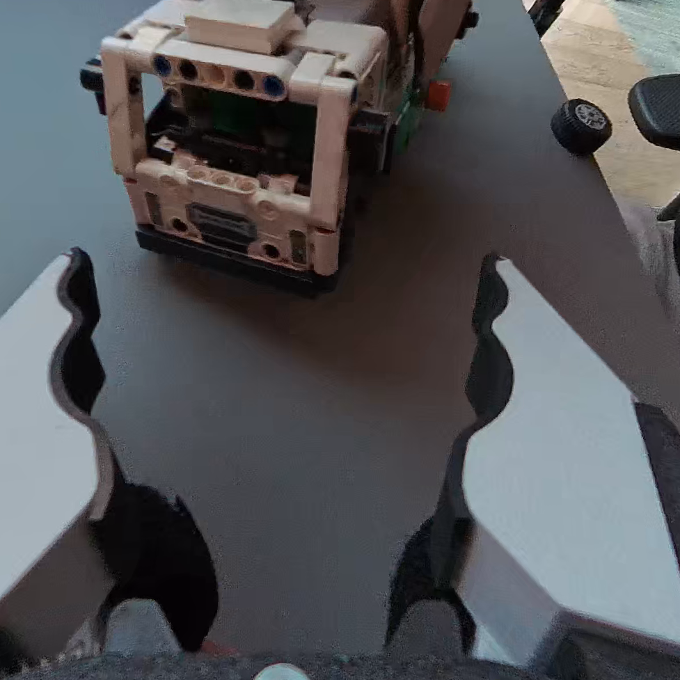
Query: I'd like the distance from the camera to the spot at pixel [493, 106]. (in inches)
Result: 12.0 inches
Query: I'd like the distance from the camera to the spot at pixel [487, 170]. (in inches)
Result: 11.0 inches
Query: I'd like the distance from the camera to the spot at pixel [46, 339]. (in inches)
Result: 3.8 inches
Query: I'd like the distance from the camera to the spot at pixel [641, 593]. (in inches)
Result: 2.6 inches
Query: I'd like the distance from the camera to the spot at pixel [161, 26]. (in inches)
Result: 5.9 inches
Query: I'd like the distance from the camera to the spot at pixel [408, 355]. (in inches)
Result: 8.4 inches
